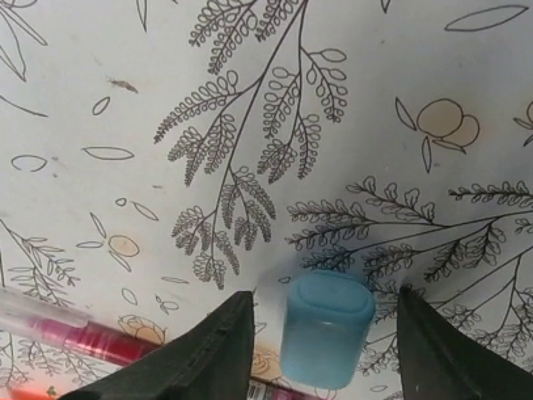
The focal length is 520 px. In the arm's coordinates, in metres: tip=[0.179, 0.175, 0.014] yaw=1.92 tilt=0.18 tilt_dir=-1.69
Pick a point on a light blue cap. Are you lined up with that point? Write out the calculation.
Light blue cap: pixel (329, 304)
Spot straight below the gripper: (326, 305)
Gap right in the picture ≈ 0.003 m
Gap up in the picture ≈ 0.011 m
Picture right, in the arm's axes = (cos(yaw), sin(yaw)) = (cos(1.92), sin(1.92)) = (-0.342, 0.940)
Picture up, in the arm's axes = (-sin(yaw), cos(yaw)) = (-0.940, -0.342)
Move = gap right * picture right + gap up * picture up = 0.003 * (-0.342, 0.940) + 0.011 * (-0.940, -0.342) = (-0.011, -0.001) m
New position = tip + move = (0.179, 0.175) + (-0.011, -0.001) = (0.168, 0.174) m
Distance to move = sqrt((-0.011)^2 + (-0.001)^2) = 0.011 m
Lined up (within 0.02 m)? 0.011 < 0.02, so yes
